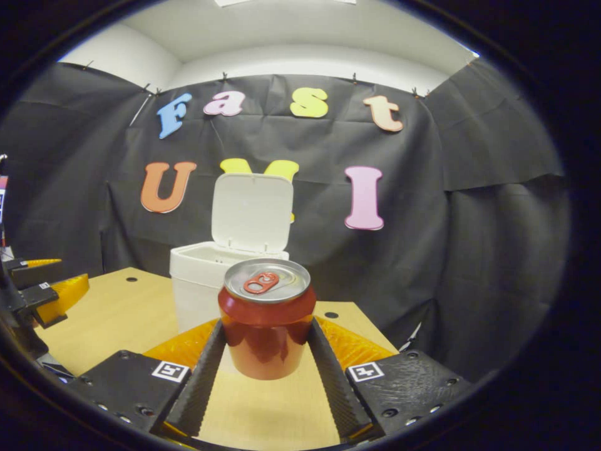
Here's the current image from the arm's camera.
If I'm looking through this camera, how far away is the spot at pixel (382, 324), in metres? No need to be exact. Somewhere near 0.79 metres.
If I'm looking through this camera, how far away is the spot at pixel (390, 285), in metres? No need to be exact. Somewhere near 0.80 metres.
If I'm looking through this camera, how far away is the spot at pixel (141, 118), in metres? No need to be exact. Somewhere near 0.79 metres.
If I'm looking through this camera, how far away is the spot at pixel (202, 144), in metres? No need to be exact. Somewhere near 0.83 metres.
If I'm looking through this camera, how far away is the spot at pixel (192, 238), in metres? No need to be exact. Somewhere near 0.80 metres.
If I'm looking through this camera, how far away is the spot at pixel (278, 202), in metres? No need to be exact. Somewhere near 0.46 metres.
